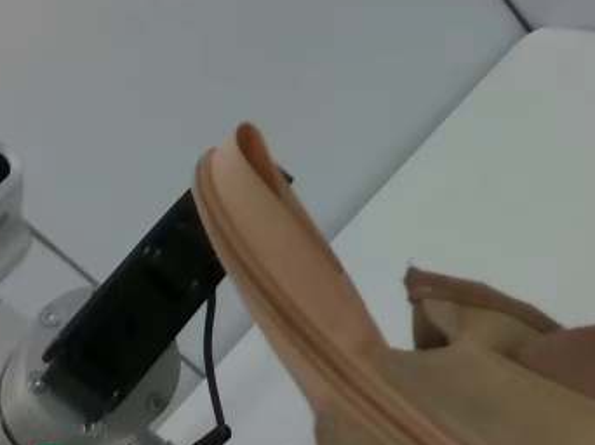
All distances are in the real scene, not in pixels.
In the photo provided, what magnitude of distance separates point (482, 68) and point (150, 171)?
0.291 meters

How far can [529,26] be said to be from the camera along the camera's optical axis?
866 millimetres

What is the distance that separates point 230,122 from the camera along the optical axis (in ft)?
2.700

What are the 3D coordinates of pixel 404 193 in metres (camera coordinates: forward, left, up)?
(0.818, -0.083, 0.022)

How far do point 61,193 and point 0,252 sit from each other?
39.7cm

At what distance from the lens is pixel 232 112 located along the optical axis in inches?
32.36

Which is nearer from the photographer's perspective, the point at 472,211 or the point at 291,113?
the point at 472,211

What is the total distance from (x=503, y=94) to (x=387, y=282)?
183mm

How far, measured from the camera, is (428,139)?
85.1 cm

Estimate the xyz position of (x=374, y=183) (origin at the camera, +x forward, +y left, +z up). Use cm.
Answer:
(87.4, -6.4, 3.3)

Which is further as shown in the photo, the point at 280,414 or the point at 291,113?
the point at 291,113

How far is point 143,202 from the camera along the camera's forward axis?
0.819 meters

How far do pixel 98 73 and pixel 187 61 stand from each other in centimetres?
6.7

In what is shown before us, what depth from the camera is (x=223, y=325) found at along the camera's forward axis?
0.860 metres

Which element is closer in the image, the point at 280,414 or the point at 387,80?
the point at 280,414

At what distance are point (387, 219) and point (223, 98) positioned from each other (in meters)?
0.158

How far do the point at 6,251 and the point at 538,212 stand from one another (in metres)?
0.372

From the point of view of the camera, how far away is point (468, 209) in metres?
0.734

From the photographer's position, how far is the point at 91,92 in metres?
0.786

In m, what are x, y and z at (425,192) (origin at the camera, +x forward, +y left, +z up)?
(0.797, -0.097, 0.023)

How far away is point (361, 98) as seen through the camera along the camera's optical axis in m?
0.852
